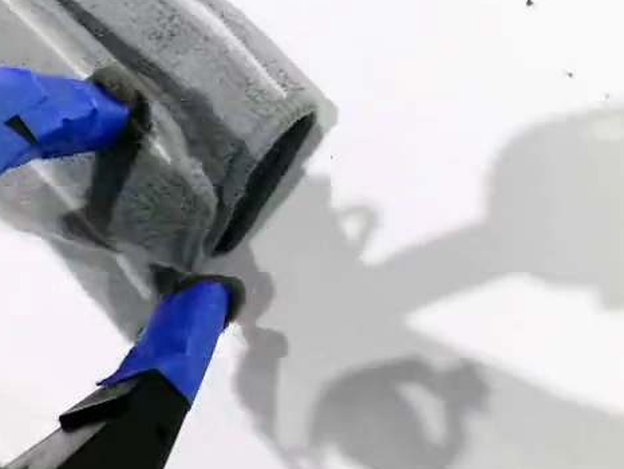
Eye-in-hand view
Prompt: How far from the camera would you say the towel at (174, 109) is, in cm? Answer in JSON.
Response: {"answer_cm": 15.7}

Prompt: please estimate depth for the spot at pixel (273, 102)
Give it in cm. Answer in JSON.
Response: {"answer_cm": 15.0}

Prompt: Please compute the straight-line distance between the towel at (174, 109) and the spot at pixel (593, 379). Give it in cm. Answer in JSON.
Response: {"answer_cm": 12.9}

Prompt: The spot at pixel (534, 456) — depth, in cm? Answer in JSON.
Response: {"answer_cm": 17.1}

